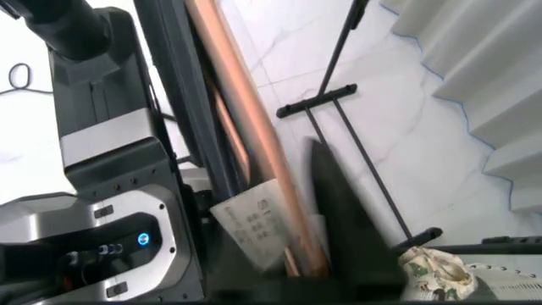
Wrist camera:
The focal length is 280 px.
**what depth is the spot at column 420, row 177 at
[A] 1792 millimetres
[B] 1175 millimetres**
B

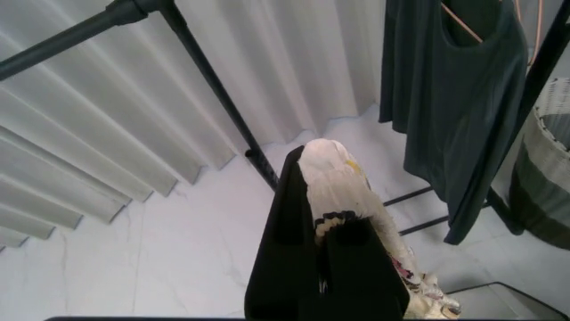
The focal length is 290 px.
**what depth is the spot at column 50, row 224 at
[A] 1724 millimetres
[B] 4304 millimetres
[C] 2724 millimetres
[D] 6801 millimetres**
A

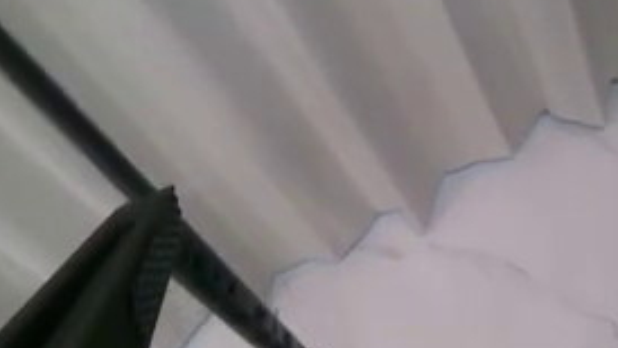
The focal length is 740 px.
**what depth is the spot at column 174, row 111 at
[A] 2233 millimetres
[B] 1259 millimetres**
B

